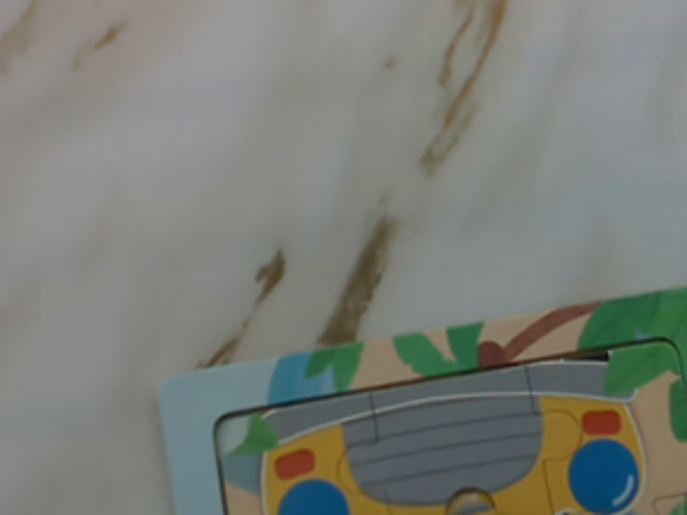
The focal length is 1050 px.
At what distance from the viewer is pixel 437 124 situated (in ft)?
0.912

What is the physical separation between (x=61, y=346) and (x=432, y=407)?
0.097 meters

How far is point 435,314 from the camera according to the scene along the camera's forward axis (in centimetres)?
27.4

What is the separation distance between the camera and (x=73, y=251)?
11.31 inches

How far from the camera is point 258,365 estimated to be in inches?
10.83

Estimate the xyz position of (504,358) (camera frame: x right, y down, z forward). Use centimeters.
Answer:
(4.1, 2.6, 26.7)

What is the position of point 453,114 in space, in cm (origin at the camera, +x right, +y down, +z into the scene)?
(2.9, -3.8, 27.8)

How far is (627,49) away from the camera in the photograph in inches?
10.76

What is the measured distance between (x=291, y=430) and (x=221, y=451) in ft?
0.060

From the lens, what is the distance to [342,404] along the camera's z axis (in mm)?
271

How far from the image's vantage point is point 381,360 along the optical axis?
0.271 meters

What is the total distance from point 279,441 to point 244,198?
0.211 feet

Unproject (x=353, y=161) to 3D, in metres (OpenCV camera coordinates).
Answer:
(0.003, -0.025, 0.280)

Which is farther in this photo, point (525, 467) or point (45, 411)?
point (45, 411)

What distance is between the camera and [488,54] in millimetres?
278

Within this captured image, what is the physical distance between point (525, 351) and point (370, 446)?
4.7cm

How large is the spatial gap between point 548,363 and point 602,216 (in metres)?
0.041

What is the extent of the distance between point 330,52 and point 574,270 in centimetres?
8.7

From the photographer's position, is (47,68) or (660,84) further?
(47,68)

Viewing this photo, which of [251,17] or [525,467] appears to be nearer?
[525,467]

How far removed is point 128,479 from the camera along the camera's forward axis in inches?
11.03
